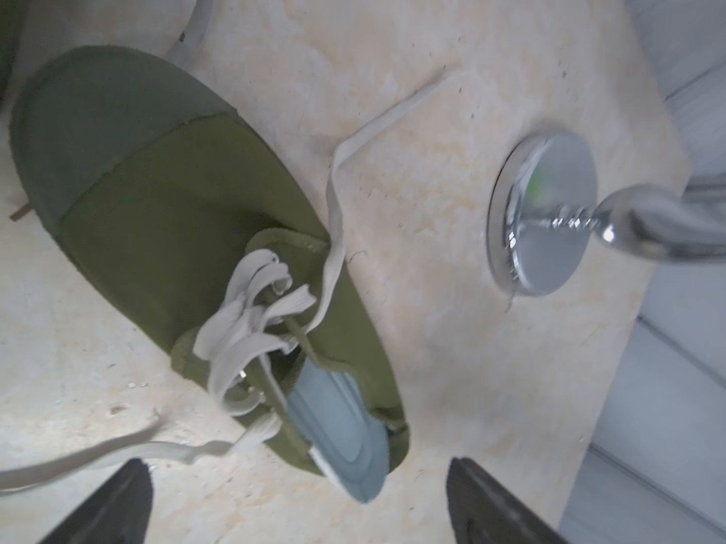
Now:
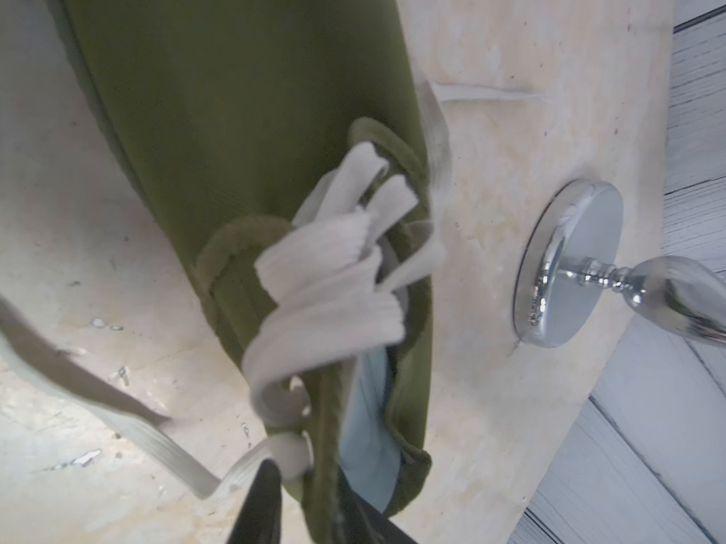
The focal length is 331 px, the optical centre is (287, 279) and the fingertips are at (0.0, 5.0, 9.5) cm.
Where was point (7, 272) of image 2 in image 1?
[72, 371]
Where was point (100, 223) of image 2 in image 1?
[116, 326]
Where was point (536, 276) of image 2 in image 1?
[503, 238]
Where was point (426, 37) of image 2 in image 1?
[318, 105]
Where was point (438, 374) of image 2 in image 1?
[424, 350]
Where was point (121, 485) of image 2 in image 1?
[176, 485]
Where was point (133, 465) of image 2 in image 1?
[179, 471]
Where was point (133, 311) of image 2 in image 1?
[152, 371]
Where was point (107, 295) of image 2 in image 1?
[133, 367]
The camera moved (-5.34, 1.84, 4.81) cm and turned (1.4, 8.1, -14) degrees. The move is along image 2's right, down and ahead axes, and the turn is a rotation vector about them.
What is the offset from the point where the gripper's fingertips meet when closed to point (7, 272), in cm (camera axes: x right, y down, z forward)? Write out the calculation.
Same point in image 1: (72, 371)
Lens distortion: small, but non-square pixels can throw off triangulation
Estimated depth ≈ 9.8 cm
Right of the camera = (x - centre x) * depth / focal length = (7 - 287) * 9.8 / 331 = -8.3 cm
Down from the camera = (y - centre y) * depth / focal length = (272 - 279) * 9.8 / 331 = -0.2 cm
From the fingertips = (right, down, depth) - fingertips = (-8.3, -0.2, 9.8) - (0.0, 5.0, 9.5) = (-8.3, -5.2, 0.3) cm
Is that point where the fingertips would close? no
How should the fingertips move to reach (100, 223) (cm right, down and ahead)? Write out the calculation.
Same point in image 1: (116, 326)
Lens distortion: small, but non-square pixels can throw off triangulation
Estimated depth ≈ 10.7 cm
Right of the camera = (x - centre x) * depth / focal length = (100 - 287) * 10.7 / 331 = -6.0 cm
Down from the camera = (y - centre y) * depth / focal length = (223 - 279) * 10.7 / 331 = -1.8 cm
From the fingertips = (right, down, depth) - fingertips = (-6.0, -1.8, 10.7) - (0.0, 5.0, 9.5) = (-6.0, -6.8, 1.2) cm
Is that point where the fingertips would close? no
